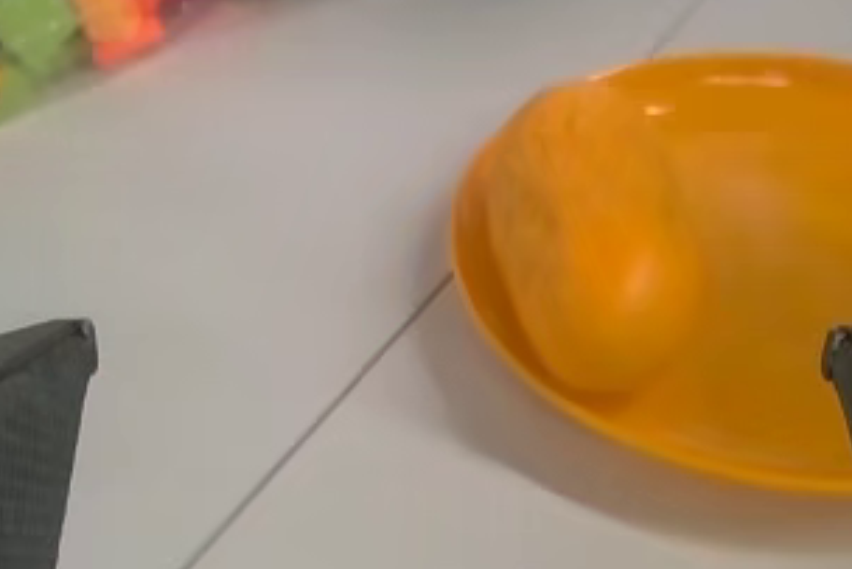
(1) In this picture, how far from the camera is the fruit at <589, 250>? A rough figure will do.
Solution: 11 inches, roughly.
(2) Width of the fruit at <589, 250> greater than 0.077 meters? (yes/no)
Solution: No
